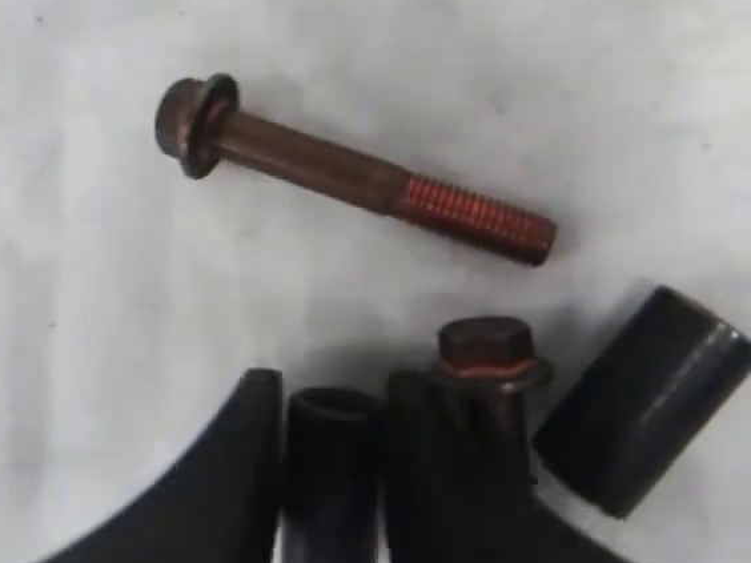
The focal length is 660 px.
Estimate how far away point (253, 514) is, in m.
0.084
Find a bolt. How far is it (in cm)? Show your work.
Pixel: (201, 124)
Opposite edges: (160, 104), (468, 243)
Size in pixels = √((468 − 160)² + (243 − 104)²) = 338 px
Physical size ≈ 6.2 cm
Distance from the camera = focal length × physical size ÷ size in pixels = 660 × 6.2 ÷ 338 = 12.1 cm
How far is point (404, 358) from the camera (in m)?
0.126
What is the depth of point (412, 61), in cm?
12.4
